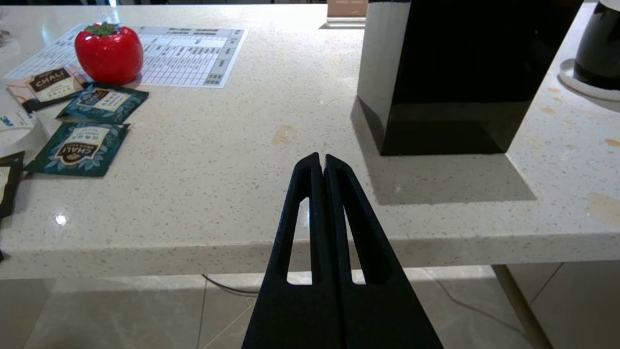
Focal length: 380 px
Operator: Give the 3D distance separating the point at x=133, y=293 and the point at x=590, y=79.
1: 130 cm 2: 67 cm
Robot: 1
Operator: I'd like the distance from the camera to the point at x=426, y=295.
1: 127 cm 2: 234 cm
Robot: 1
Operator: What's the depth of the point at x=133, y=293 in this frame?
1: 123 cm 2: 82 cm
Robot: 1
